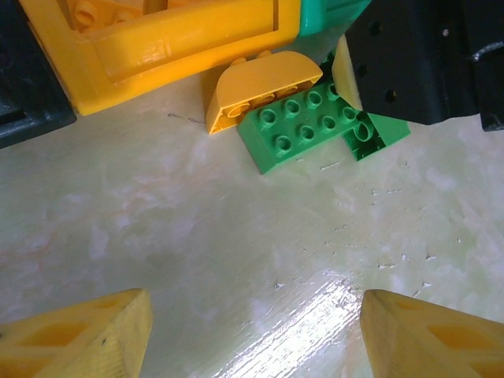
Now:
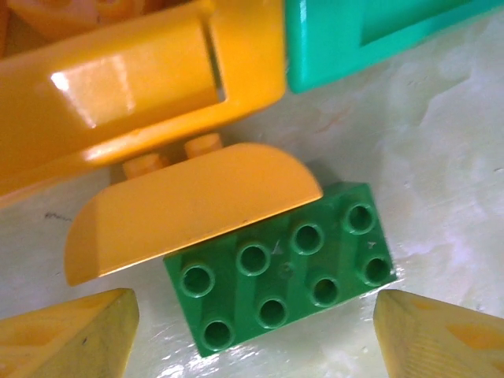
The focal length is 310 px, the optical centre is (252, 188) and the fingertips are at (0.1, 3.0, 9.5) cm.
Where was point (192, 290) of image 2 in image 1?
[267, 121]
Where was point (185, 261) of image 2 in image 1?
[260, 111]
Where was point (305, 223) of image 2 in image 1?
[312, 91]
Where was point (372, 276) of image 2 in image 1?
[348, 116]
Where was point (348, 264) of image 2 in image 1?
[335, 112]
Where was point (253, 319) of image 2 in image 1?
[298, 138]
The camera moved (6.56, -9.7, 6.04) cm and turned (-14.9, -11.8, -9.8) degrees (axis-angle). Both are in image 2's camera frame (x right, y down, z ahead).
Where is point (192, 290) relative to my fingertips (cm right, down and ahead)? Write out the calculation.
Same point in image 1: (267, 121)
Lens distortion: small
With the camera's turn undone = (267, 121) rotated by (14.9, 11.8, 9.8) degrees = (358, 35)
Parallax in y = 35 - 290 = -255 px
Pixels from centre = 35 - 188 = -153 px
Depth = (focal length * move down - pixels from centre * move ahead) / parallax = (310 * (-9.7) - (-153) * 6.04) / (-255) = (-3007 - (-924.12)) / (-255) = -2082.88 / (-255) = 8.2 cm
Right of the camera = (x - centre x) * depth / focal length = (192 - 252) * 8.2 / 310 = -1.6 cm
Down from the camera = (y - centre y) * depth / focal length = (290 - 188) * 8.2 / 310 = 2.7 cm
From the fingertips = (right, down, depth) - fingertips = (-1.6, 2.7, 8.2) - (0.1, 3.0, 9.5) = (-1.7, -0.3, -1.3) cm
Between the fingers? yes
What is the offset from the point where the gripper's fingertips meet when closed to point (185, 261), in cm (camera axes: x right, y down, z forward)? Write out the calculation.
Same point in image 1: (260, 111)
Lens distortion: small
With the camera's turn undone = (260, 111) rotated by (14.9, 11.8, 9.8) degrees = (352, 22)
Parallax in y = 22 - 261 = -239 px
Pixels from centre = 22 - 188 = -166 px
Depth = (focal length * move down - pixels from centre * move ahead) / parallax = (310 * (-9.7) - (-166) * 6.04) / (-239) = (-3007 - (-1002.64)) / (-239) = -2004.36 / (-239) = 8.4 cm
Right of the camera = (x - centre x) * depth / focal length = (185 - 252) * 8.4 / 310 = -1.8 cm
Down from the camera = (y - centre y) * depth / focal length = (261 - 188) * 8.4 / 310 = 2.0 cm
From the fingertips = (right, down, depth) - fingertips = (-1.8, 2.0, 8.4) - (0.1, 3.0, 9.5) = (-1.9, -1.0, -1.1) cm
Between the fingers? maybe
